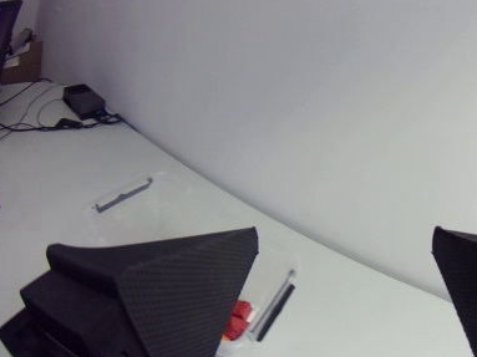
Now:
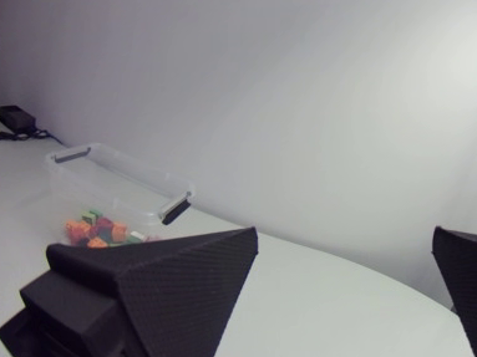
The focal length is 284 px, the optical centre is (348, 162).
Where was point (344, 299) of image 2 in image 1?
out of view
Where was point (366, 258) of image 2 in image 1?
out of view
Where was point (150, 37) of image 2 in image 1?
[240, 14]
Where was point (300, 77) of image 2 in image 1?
[453, 90]
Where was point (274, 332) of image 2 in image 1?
out of view
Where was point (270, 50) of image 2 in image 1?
[414, 45]
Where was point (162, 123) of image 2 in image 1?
[259, 126]
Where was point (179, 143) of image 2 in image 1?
[281, 154]
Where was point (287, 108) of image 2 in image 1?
[431, 130]
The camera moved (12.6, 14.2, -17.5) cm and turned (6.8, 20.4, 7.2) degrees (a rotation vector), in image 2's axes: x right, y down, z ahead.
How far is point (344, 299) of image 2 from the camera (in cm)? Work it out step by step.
Match in image 1: out of view, so can't triangulate
Estimated depth ≈ 61.7 cm
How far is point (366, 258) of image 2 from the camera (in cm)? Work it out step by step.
Match in image 1: out of view, so can't triangulate
Estimated depth ≈ 87.2 cm
